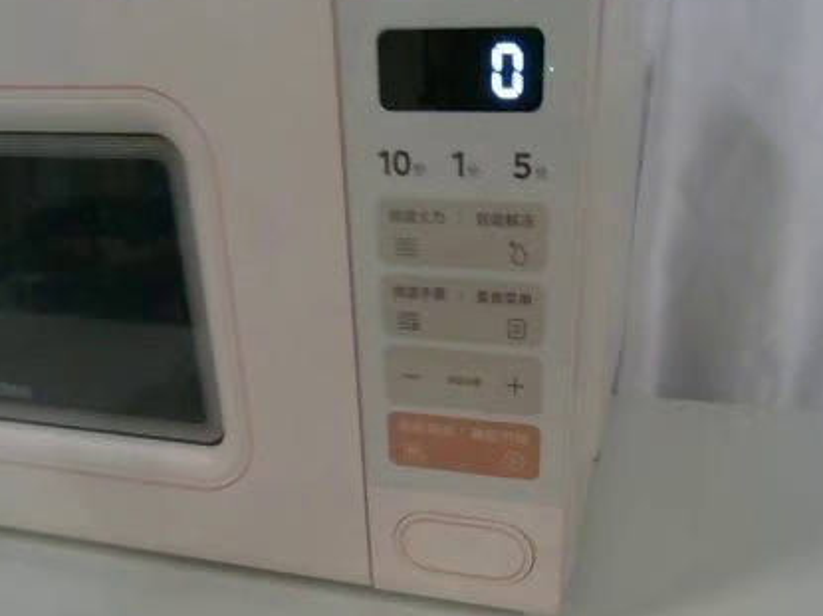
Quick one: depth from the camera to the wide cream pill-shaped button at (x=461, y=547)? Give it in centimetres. 31.5 cm.
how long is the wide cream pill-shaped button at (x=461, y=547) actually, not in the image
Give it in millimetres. 57 mm.
